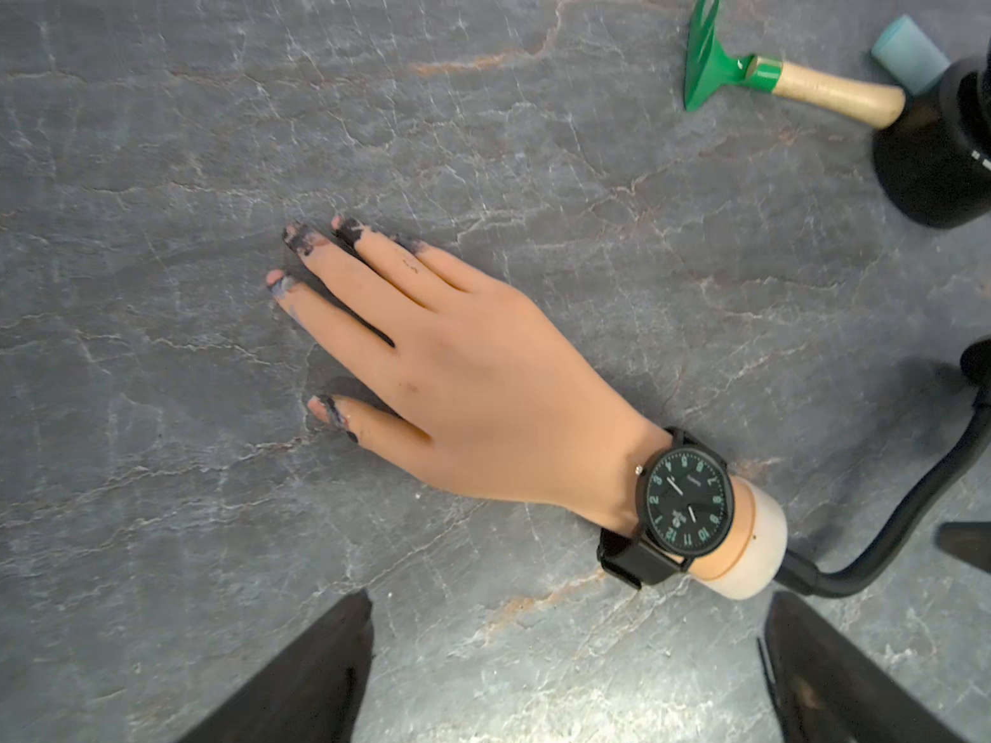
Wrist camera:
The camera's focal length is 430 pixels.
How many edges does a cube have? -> A cube has 12 edges.
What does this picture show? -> An artificial hand wearing a black wristwatch lies on a grey veined surface, with a small green rake with a wooden handle, a black object and a black flexible stalk near the right side.
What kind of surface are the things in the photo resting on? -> A dark grey, stone-look surface with pale veins
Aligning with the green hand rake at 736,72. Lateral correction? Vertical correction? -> 11.5 cm to the right, then 12.8 cm up
